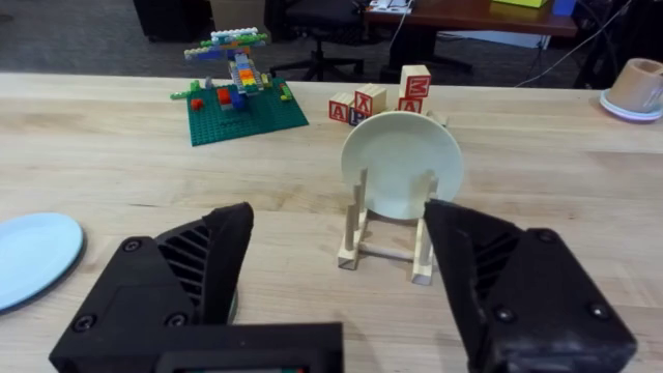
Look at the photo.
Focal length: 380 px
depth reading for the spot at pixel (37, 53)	296 cm.
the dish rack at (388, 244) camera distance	37 cm.
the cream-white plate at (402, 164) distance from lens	35 cm.
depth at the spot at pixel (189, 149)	50 cm.
